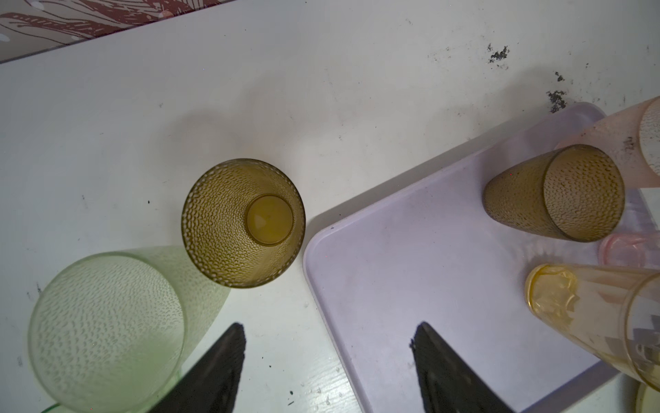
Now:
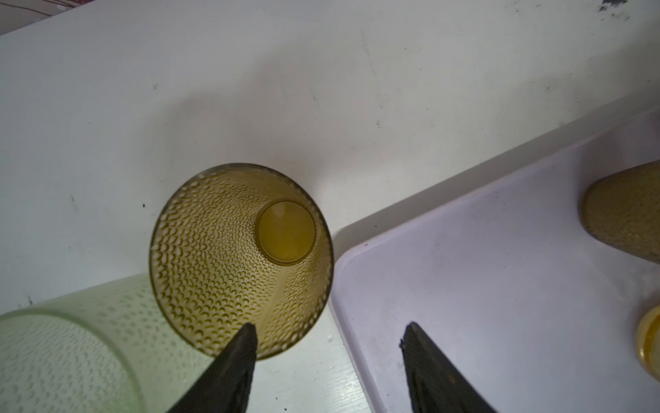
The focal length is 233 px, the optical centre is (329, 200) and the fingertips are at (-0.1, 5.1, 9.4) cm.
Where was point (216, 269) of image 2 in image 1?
[219, 241]
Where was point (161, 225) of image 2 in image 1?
[188, 200]
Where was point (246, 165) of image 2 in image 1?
[250, 160]
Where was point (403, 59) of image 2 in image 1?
[357, 90]
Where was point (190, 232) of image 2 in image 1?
[203, 210]
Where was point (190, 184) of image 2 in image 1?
[209, 173]
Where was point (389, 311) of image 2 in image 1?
[351, 280]
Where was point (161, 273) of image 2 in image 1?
[188, 233]
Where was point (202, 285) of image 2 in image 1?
[212, 248]
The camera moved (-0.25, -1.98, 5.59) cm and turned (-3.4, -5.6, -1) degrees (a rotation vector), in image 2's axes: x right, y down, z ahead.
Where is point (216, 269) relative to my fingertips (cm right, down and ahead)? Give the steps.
In image 1: (219, 241)
Lens distortion: small
With the camera's turn undone = (219, 241) rotated by (3.4, 5.6, 1) degrees = (246, 224)
Disparity in y = 224 - 269 = -45 px
Pixels from centre = 224 - 200 = 24 px
Depth = (focal length · move down - pixels from centre · move ahead) / disparity = (233 · (-1.98) - 24 · 5.59) / (-45) = (-461.34 - 134.16) / (-45) = -595.5 / (-45) = 13.2 cm
Right of the camera ≈ -6.4 cm
Down from the camera ≈ 3.6 cm
From the fingertips = (right, down, depth) - fingertips = (-6.4, 3.6, 13.2) - (-0.1, 5.1, 9.4) = (-6.3, -1.5, 3.8) cm
Between the fingers? no
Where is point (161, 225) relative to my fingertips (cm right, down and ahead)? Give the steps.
In image 1: (188, 200)
Lens distortion: small
With the camera's turn undone = (188, 200) rotated by (3.4, 5.6, 1) degrees = (217, 184)
Disparity in x = 217 - 161 = 56 px
Pixels from centre = 217 - 329 = -112 px
Depth = (focal length · move right - pixels from centre · move ahead) / disparity = (233 · (-0.25) - (-112) · 5.59) / 56 = (-58.25 - (-626.08)) / 56 = 567.83 / 56 = 10.1 cm
Right of the camera = (x - centre x) · depth / focal length = (161 - 329) · 10.1 / 233 = -7.3 cm
Down from the camera = (y - centre y) · depth / focal length = (225 - 200) · 10.1 / 233 = 1.1 cm
From the fingertips = (right, down, depth) - fingertips = (-7.3, 1.1, 10.1) - (-0.1, 5.1, 9.4) = (-7.2, -4.0, 0.7) cm
Between the fingers? no
